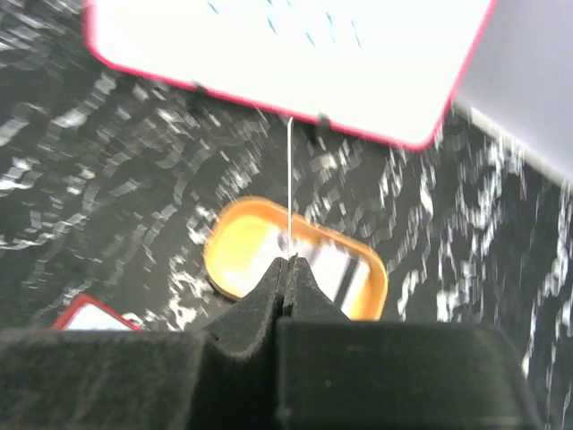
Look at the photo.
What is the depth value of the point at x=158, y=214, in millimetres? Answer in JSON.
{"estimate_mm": 428}
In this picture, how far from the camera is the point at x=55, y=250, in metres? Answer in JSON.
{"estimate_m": 0.394}
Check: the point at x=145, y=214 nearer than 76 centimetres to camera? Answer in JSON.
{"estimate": true}
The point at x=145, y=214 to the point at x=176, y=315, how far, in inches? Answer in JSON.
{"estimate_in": 4.5}
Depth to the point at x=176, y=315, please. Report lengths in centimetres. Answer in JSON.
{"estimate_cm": 39.8}
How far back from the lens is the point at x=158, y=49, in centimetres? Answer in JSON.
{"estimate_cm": 44.3}
